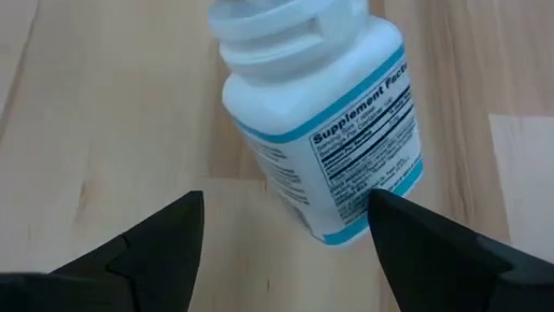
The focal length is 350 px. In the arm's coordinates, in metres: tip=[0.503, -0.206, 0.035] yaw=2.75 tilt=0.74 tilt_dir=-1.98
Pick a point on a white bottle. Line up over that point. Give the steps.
White bottle: at (316, 95)
Where the gripper would land: (278, 223)
Offset right in the image ≈ 0.005 m
Offset up in the image ≈ 0.020 m
Image right, in the arm's axes = (cos(yaw), sin(yaw)) = (cos(2.75), sin(2.75)) = (-0.924, 0.382)
Image up, in the arm's axes = (-sin(yaw), cos(yaw)) = (-0.382, -0.924)
Move = offset right · image right + offset up · image up = 0.005 · (-0.924, 0.382) + 0.020 · (-0.382, -0.924) = (-0.012, -0.017) m
New position = tip + move = (0.503, -0.206) + (-0.012, -0.017) = (0.491, -0.223) m
Length of the move = √((-0.012)² + (-0.017)²) = 0.021 m
Lined up before the move (within 0.02 m)? 0.021 ≥ 0.02, so no
